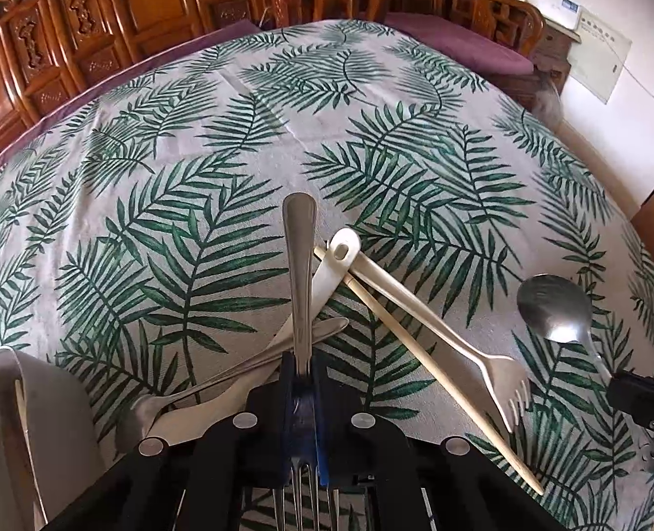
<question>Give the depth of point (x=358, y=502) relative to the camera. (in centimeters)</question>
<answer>About 10.7 cm.</answer>
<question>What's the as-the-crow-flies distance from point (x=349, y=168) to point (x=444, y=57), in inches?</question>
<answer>About 12.9 in.</answer>
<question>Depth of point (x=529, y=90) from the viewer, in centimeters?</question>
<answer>About 76.9 cm.</answer>
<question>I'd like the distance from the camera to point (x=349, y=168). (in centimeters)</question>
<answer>About 20.8 cm.</answer>
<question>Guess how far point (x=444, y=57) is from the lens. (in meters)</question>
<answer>About 0.352 m.</answer>
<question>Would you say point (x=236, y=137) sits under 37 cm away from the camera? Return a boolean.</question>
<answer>True</answer>
